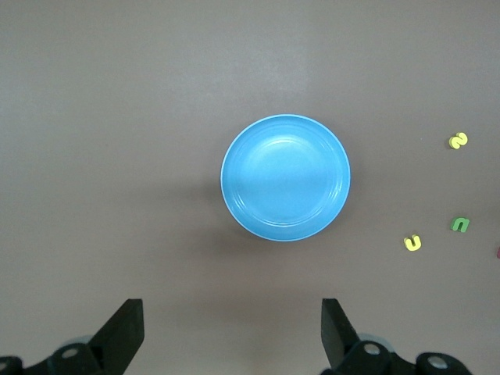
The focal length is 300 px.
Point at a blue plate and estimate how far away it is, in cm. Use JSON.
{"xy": [285, 173], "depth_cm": 47.7}
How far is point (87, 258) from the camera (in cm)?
50.6
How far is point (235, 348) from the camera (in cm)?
54.4
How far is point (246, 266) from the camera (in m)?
0.512
